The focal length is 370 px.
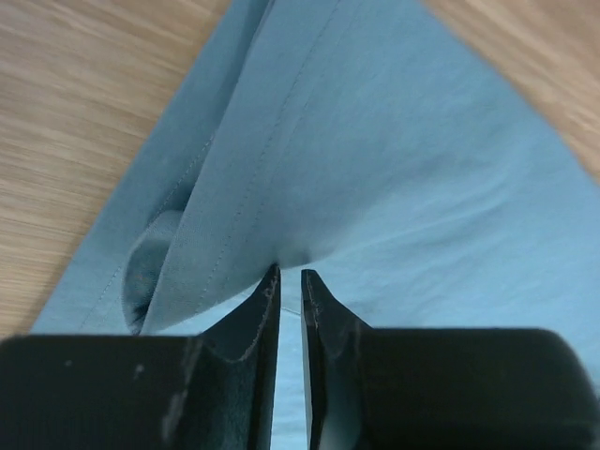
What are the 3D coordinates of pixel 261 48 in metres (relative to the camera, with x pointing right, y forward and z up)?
(-0.012, 0.113, 0.055)

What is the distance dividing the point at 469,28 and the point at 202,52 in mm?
90

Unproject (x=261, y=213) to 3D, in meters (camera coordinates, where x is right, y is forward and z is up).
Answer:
(-0.016, 0.147, 0.005)

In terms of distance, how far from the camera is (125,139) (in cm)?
12.1

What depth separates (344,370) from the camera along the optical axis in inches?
1.69

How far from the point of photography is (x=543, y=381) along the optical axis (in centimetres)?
3.2

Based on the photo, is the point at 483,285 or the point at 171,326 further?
the point at 483,285

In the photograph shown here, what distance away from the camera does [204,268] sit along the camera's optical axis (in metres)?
0.151

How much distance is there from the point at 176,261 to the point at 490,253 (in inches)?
6.24

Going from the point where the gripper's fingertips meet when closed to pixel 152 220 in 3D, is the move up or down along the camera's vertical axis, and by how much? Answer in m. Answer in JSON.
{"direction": "up", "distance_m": 0.021}

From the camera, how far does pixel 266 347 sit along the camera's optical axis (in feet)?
0.229

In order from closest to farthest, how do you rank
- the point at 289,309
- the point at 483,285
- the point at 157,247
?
1. the point at 157,247
2. the point at 289,309
3. the point at 483,285

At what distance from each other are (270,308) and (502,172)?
4.92 inches

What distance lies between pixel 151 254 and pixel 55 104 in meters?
0.059

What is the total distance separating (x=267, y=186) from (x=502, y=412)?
0.119 metres

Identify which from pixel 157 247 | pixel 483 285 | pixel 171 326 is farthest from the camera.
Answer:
pixel 483 285

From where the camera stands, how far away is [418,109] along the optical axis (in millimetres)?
137

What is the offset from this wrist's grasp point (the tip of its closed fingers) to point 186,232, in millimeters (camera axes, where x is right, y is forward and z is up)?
(-40, -10, 16)

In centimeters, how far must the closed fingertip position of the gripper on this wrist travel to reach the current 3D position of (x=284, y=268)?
1.6

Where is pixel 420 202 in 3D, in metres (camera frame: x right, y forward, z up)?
(0.052, 0.159, 0.011)

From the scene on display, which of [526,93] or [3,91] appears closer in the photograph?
[3,91]

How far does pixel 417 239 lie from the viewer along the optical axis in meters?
0.176

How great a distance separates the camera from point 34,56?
102 millimetres

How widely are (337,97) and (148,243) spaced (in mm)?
87

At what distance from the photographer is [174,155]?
0.415ft

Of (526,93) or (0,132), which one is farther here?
(526,93)

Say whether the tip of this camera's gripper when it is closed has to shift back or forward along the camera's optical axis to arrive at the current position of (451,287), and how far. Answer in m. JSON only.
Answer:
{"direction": "forward", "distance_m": 0.054}
